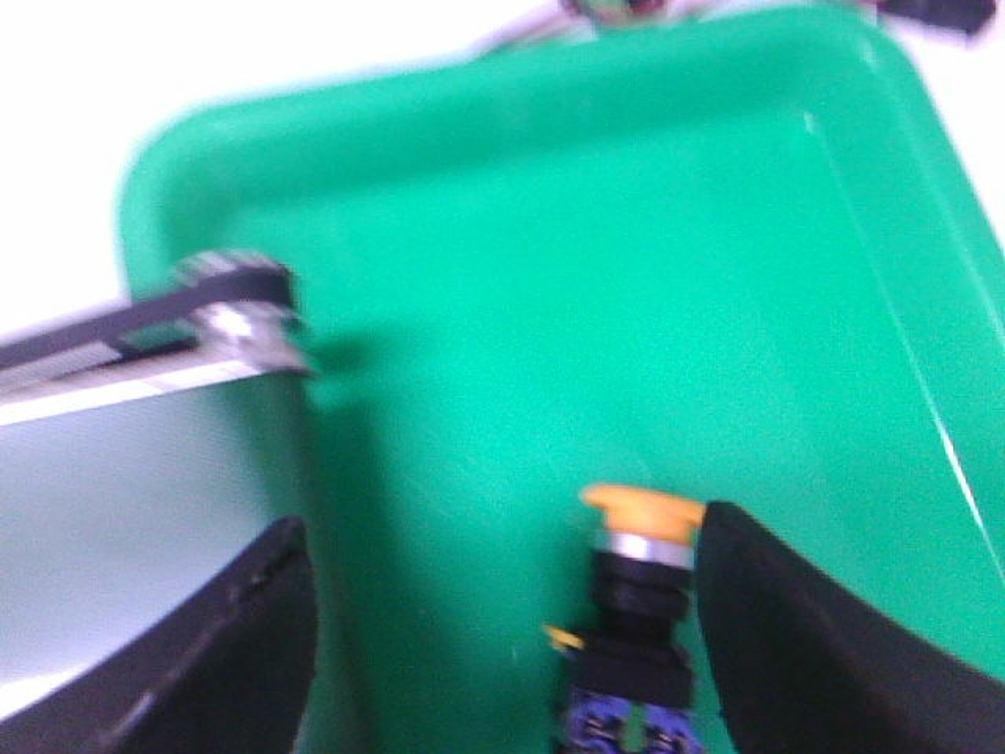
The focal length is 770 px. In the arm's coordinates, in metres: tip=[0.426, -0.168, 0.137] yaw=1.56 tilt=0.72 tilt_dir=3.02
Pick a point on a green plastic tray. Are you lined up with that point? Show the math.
Green plastic tray: pixel (628, 236)
Spot straight below the gripper: (479, 611)
Error right in the image ≈ 0.053 m
Error up in the image ≈ 0.122 m
Image right, in the arm's axes = (cos(yaw), sin(yaw)) = (cos(1.56), sin(1.56)) = (0.011, 1.000)
Image up, in the arm's axes = (-sin(yaw), cos(yaw)) = (-1.000, 0.011)
Move = error right × image right + error up × image up = 0.053 × (0.011, 1.000) + 0.122 × (-1.000, 0.011) = (-0.121, 0.054) m
Goal = tip + move = (0.426, -0.168) + (-0.121, 0.054) = (0.305, -0.114) m
Length of the move = √((-0.121)² + 0.054²) = 0.133 m
Lined up (within 0.02 m)? 0.133 ≥ 0.02, so no
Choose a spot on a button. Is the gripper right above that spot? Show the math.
Button: pixel (636, 597)
Spot straight below the gripper: (479, 611)
Error right in the image ≈ 0.040 m
Error up in the image ≈ 0.000 m
Image right, in the arm's axes = (cos(yaw), sin(yaw)) = (cos(1.56), sin(1.56)) = (0.011, 1.000)
Image up, in the arm's axes = (-sin(yaw), cos(yaw)) = (-1.000, 0.011)
Move = error right × image right + error up × image up = 0.040 × (0.011, 1.000) + 0.000 × (-1.000, 0.011) = (0.000, 0.040) m
Goal = tip + move = (0.426, -0.168) + (0.000, 0.040) = (0.426, -0.128) m
Length of the move = √(0.000² + 0.040²) = 0.040 m
Lined up (within 0.02 m)? 0.040 ≥ 0.02, so no
